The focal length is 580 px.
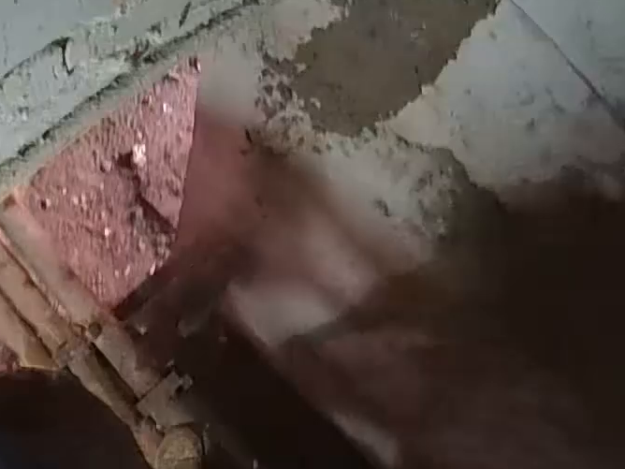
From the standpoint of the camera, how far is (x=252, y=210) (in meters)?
1.309

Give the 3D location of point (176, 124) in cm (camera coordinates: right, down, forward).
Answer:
(-70.8, -60.3, 298.7)

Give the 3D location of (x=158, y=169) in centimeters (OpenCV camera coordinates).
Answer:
(-79.7, -35.5, 293.4)

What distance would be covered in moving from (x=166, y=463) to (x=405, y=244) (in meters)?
0.785

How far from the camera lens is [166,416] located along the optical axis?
1.306m

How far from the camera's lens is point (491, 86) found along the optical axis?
22.63 inches

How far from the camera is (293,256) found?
1.305 m

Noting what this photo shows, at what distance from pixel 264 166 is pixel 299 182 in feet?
0.370

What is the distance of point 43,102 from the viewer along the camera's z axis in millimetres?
399

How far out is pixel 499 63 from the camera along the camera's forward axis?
0.542 meters

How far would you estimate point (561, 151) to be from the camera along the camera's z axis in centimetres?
56.4

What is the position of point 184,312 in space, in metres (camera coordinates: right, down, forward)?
(-0.382, 0.228, 1.678)

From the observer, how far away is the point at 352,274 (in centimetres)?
116.4

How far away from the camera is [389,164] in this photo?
31.45 inches
